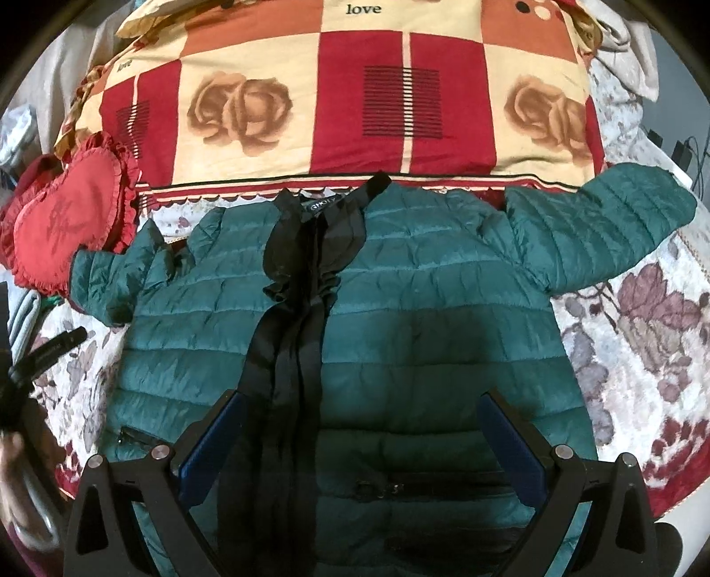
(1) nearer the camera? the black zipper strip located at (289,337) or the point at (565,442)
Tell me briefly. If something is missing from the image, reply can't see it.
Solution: Closer: the point at (565,442)
